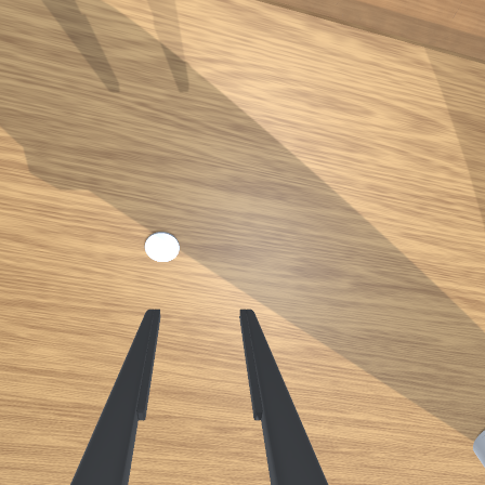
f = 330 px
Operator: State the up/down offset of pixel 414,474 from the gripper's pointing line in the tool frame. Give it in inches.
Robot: 13.9 inches down in the tool frame.
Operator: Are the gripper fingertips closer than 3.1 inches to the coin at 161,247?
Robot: No.
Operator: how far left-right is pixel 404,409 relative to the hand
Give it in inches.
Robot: Estimate: 7.9 inches to the right.
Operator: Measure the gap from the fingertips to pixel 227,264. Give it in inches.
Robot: About 4.4 inches from pixel 227,264.
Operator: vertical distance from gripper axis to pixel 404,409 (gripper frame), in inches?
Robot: Roughly 8.9 inches down.
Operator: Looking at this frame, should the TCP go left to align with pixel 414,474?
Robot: No.
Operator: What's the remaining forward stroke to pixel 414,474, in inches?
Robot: It's 4.1 inches.
